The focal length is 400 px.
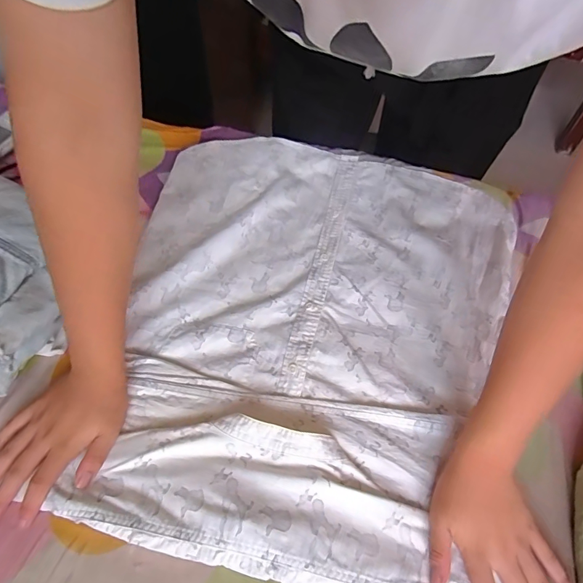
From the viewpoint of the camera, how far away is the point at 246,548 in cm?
34.5

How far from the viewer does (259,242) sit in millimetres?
589

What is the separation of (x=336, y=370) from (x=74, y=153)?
0.326 m

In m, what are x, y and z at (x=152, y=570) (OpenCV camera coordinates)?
(-0.130, 0.264, 0.351)

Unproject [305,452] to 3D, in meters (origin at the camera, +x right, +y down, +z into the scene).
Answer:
(0.015, 0.170, 0.400)

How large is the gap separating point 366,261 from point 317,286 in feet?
0.287

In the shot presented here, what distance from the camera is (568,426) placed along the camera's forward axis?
43.3 cm

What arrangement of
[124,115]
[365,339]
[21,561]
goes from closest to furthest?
1. [124,115]
2. [21,561]
3. [365,339]

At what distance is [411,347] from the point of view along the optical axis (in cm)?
49.8

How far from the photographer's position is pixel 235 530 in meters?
0.350

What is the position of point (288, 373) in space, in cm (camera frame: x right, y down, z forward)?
(-0.3, 10.1, 46.8)

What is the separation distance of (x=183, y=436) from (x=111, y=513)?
3.75 inches

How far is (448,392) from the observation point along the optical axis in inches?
18.01

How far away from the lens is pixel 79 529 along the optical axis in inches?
14.78

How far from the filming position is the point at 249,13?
1555mm

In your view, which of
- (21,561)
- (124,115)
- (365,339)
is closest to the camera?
(124,115)

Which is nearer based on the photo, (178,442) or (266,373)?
(178,442)

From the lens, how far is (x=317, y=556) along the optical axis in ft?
1.124

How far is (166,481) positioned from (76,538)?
0.317 feet

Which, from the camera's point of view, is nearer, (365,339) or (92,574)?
(92,574)

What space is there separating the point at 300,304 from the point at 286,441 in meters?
0.185

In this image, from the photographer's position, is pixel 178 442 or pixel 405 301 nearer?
pixel 178 442

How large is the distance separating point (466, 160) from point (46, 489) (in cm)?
73.7
